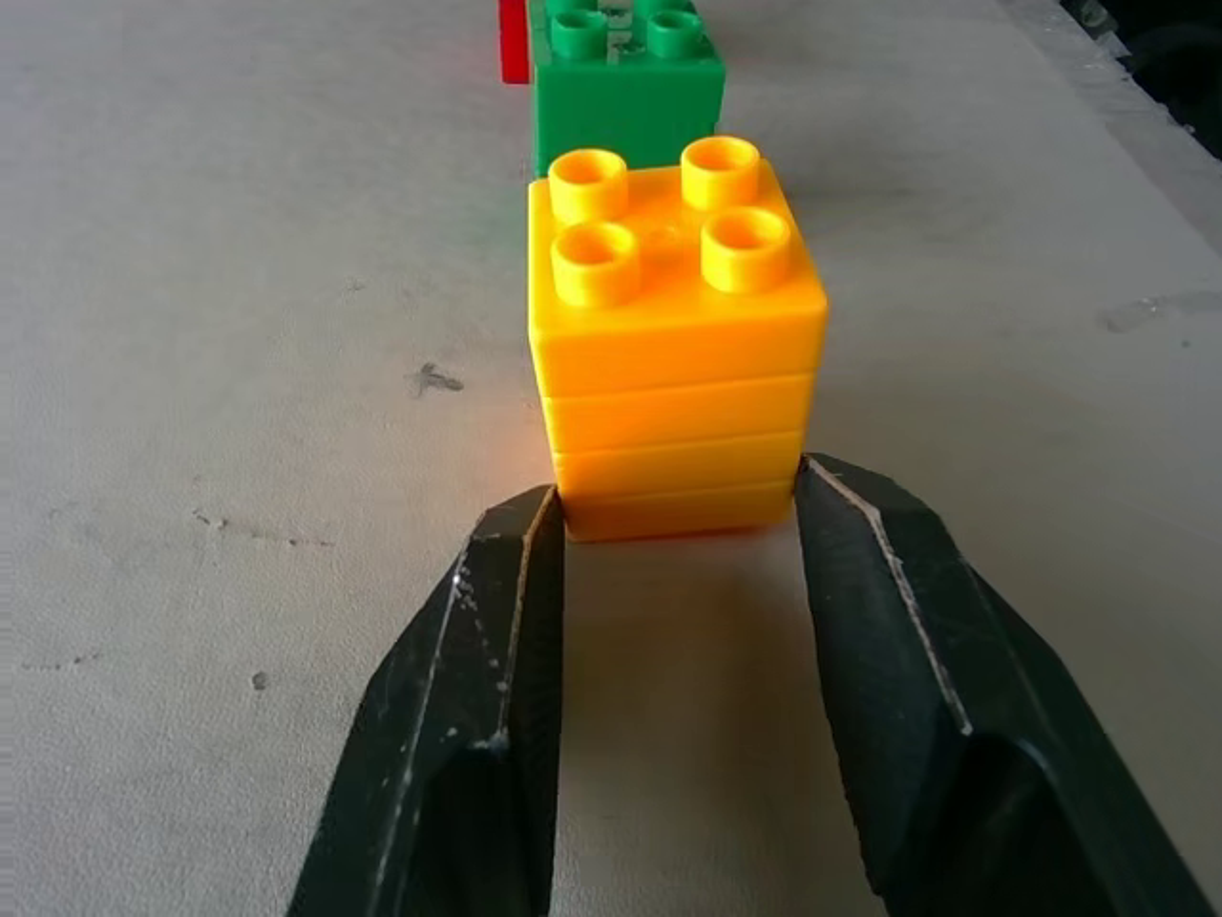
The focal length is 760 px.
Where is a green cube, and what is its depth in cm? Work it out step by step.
Location: (631, 77)
Endpoints: (532, 88), (725, 79)
Apparent span = √((725 − 532)² + (88 − 79)²) = 193 px
Physical span ≈ 3.2 cm
Distance = focal length × physical span / apparent span = 760 × 3.2 / 193 = 12.6 cm
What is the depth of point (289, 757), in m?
0.085
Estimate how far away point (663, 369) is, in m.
0.087
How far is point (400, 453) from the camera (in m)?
0.114
